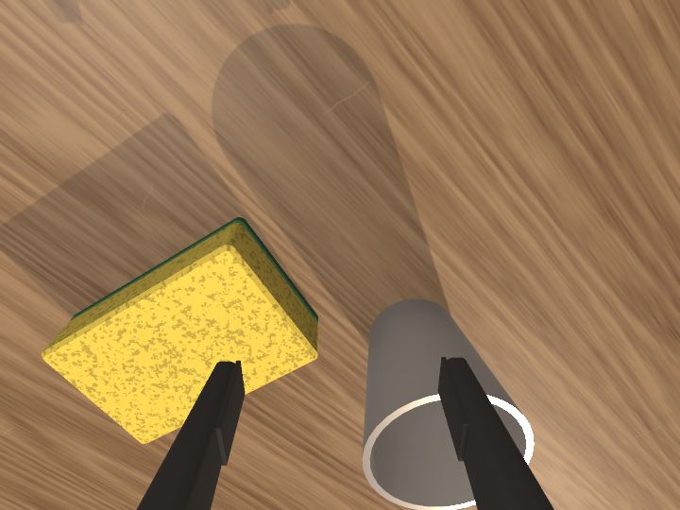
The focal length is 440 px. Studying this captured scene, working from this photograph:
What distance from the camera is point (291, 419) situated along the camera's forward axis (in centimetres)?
27.2

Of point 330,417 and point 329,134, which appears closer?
point 329,134

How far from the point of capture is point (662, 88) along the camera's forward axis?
19.2 cm

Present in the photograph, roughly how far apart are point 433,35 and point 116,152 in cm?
14.5

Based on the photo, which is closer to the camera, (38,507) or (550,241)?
(550,241)

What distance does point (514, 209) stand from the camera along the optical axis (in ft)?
0.706

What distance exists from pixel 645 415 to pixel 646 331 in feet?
0.226

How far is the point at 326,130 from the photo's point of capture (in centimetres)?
19.5

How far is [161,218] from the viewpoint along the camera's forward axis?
0.211m

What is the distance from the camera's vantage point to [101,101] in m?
0.186

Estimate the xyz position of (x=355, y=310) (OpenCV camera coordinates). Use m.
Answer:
(0.008, 0.030, 0.238)

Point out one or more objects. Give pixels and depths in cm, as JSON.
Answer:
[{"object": "sponge", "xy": [187, 331], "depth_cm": 20.0}, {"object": "cup", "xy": [421, 433], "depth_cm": 21.9}]

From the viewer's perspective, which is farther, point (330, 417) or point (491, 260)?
point (330, 417)

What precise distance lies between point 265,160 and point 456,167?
0.287 ft

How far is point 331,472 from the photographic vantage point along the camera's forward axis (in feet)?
0.969

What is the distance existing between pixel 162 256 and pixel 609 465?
317mm

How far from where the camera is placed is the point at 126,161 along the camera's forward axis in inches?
7.79

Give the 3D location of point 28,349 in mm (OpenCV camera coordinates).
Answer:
(-170, 52, 242)
